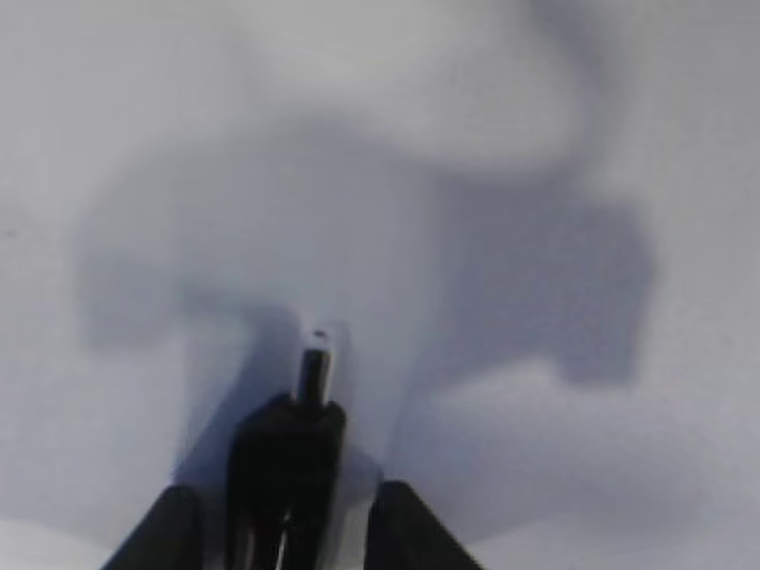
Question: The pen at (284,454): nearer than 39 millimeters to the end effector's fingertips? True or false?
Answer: True.

